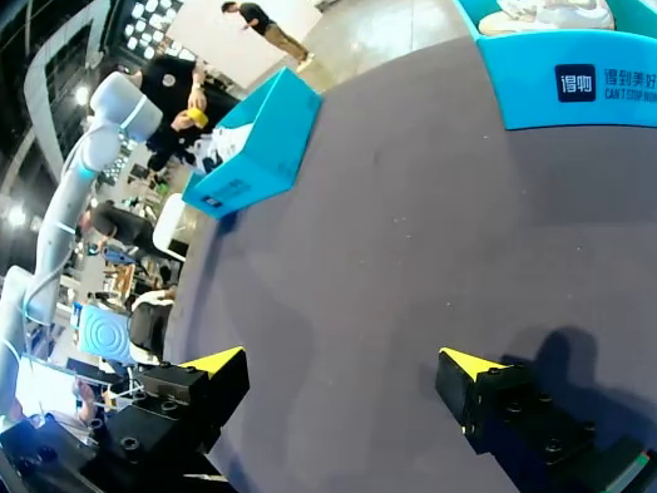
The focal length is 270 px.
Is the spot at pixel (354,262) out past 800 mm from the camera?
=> No.
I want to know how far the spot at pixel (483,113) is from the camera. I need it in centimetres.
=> 29.9 cm.
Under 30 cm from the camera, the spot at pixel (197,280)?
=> No.
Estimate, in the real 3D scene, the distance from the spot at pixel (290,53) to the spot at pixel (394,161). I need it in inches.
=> 156.0 in.
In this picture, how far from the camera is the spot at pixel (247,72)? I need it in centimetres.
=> 472.4 cm.
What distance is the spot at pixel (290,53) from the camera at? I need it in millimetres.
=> 3137 mm.
